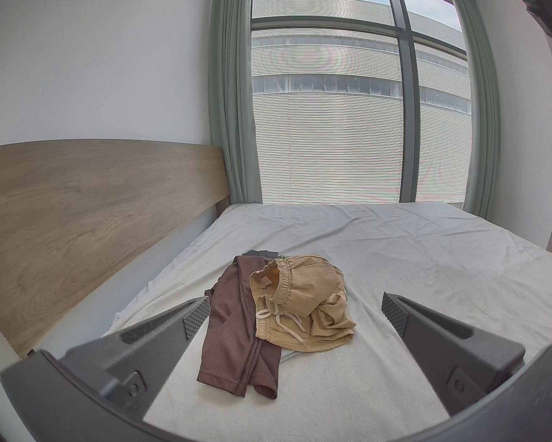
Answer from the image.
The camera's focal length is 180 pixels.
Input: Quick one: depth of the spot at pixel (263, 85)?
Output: 133.5 centimetres from the camera.
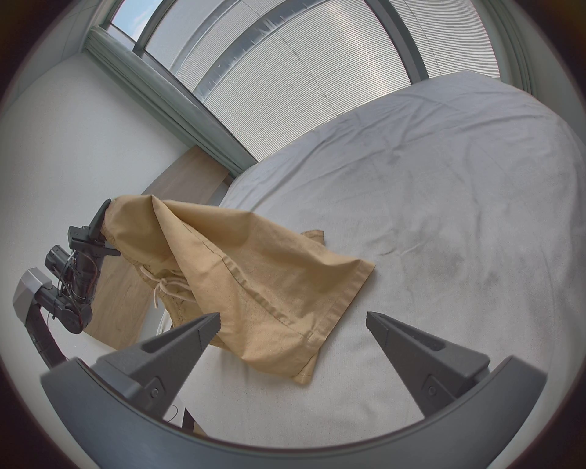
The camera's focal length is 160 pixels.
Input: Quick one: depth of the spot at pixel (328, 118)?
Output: 95.8 centimetres from the camera.
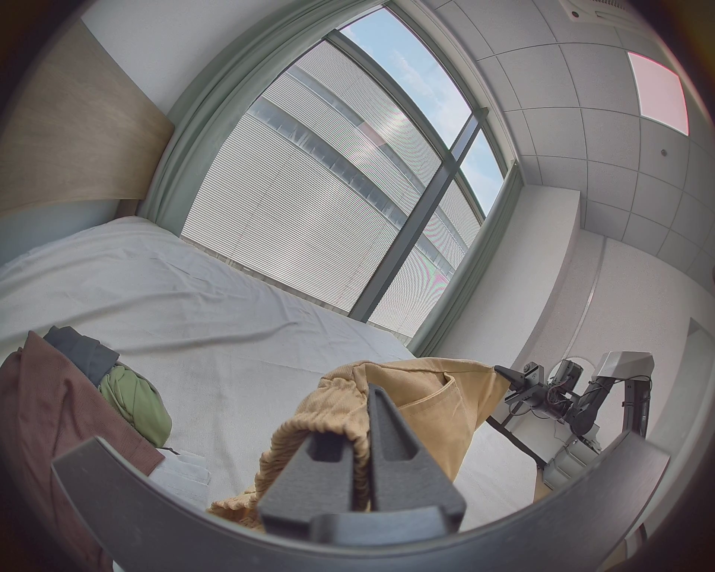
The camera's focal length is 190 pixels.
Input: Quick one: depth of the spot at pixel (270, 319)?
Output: 68.8 centimetres from the camera.
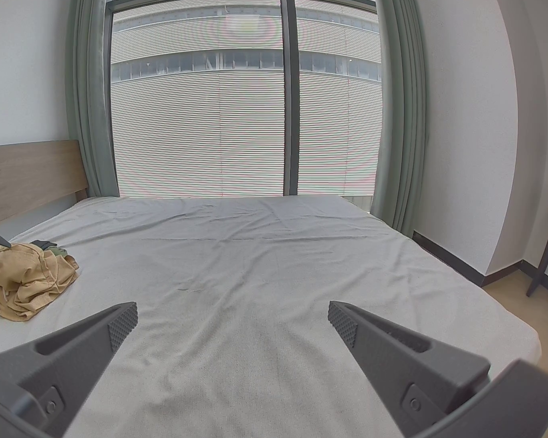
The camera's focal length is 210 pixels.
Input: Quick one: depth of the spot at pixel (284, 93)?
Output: 138.6 centimetres from the camera.
